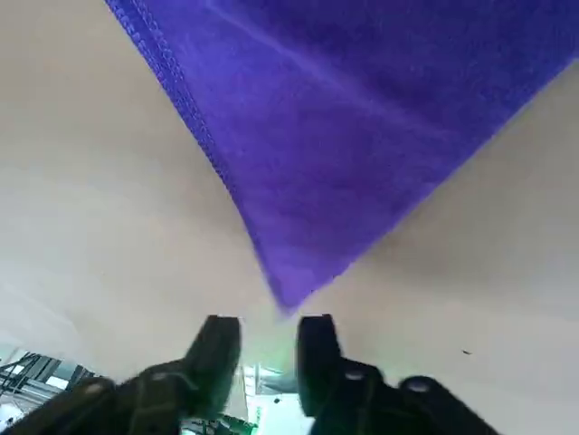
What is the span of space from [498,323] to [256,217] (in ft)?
0.631

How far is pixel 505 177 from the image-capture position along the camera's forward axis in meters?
0.174

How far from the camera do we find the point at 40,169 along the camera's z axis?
0.873 feet

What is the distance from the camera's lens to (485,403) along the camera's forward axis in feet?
1.125

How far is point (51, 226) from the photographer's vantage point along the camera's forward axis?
1.059ft

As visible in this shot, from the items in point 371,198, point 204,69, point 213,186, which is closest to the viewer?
point 204,69

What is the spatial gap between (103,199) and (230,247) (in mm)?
107

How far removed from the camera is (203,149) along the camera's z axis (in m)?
0.211

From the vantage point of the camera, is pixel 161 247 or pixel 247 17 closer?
pixel 247 17

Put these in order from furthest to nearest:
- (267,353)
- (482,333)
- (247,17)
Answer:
(267,353) → (482,333) → (247,17)

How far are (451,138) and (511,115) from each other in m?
0.025

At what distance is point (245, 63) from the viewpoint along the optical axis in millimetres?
167

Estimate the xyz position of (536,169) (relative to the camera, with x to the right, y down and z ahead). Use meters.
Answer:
(0.117, -0.025, 0.167)

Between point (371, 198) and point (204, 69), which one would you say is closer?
point (204, 69)

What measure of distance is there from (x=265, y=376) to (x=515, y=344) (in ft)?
0.950

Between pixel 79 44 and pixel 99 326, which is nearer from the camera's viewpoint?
pixel 79 44

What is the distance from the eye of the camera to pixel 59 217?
30.9 centimetres

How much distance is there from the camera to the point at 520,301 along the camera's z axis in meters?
0.232

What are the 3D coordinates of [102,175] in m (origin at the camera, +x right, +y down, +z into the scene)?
(-0.138, -0.033, 0.253)

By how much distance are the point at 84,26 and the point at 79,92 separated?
4.3 centimetres

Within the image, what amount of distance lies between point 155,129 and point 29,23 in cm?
7.8

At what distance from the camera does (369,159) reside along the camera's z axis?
0.607ft

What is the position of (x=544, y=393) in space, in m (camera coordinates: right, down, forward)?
(0.219, 0.150, 0.302)
